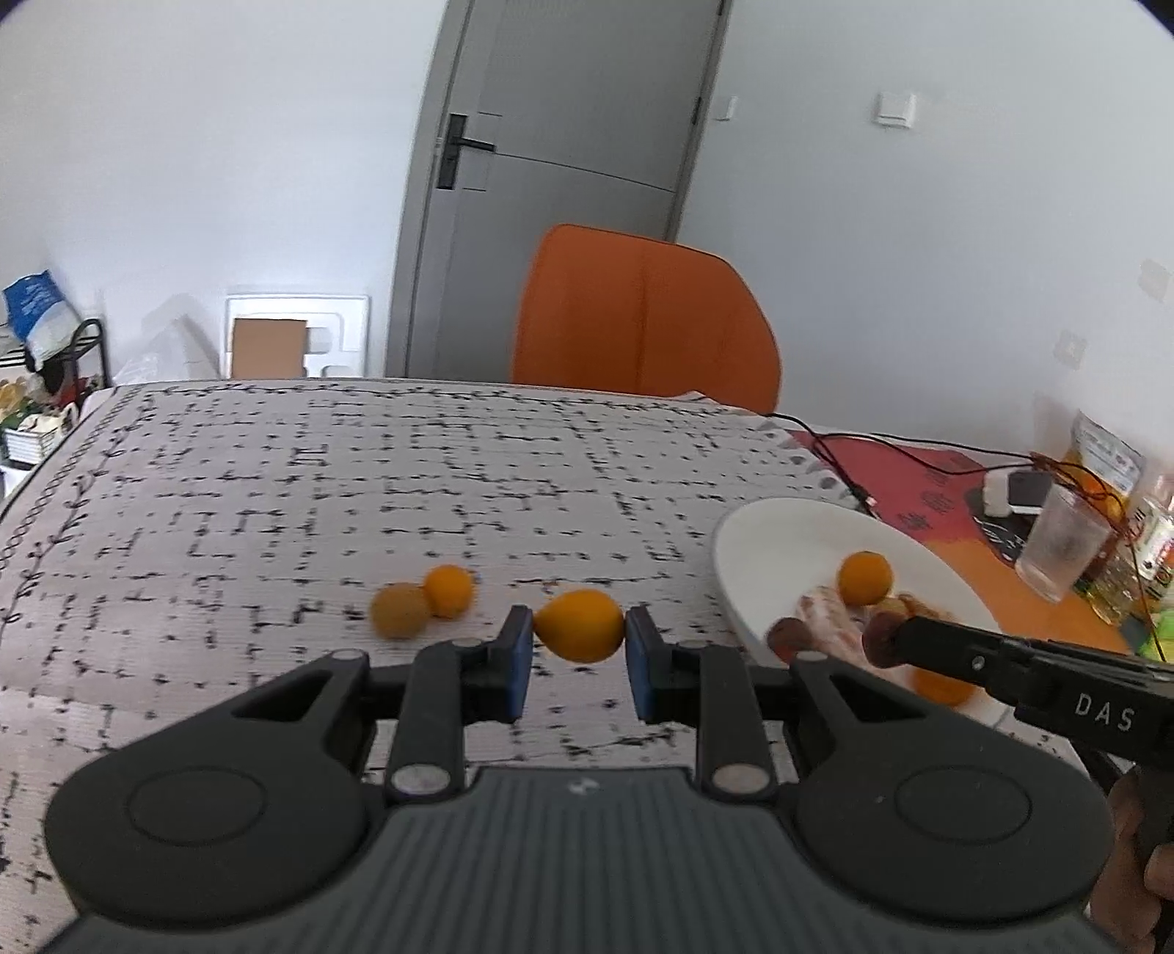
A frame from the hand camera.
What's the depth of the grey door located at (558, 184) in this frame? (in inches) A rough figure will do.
About 59 in.
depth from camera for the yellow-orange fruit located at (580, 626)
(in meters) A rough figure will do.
Its depth is about 0.14 m.
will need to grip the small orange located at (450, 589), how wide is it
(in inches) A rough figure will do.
About 1 in across.
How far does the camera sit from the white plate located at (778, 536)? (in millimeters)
334 mm, roughly.
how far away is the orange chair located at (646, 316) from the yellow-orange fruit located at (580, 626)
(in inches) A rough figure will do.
Somewhere around 30 in.
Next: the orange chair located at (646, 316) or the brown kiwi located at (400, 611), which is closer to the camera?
The brown kiwi, it seems.
